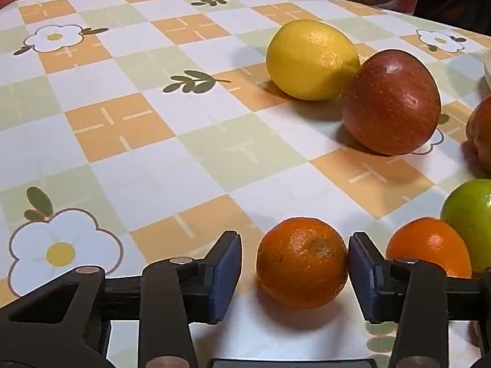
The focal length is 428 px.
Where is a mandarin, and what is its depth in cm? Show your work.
Pixel: (302, 260)
Opposite edges: (302, 217), (302, 309)
Size in the image = 309 - 217 = 92 px
Actual size: about 3.4 cm
Depth = focal length * actual size / size in the image = 428 * 3.4 / 92 = 15.8 cm
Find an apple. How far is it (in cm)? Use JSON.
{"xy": [389, 100], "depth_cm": 23.2}
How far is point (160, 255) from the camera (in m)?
0.183
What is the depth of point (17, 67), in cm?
28.1
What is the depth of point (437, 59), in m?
0.409
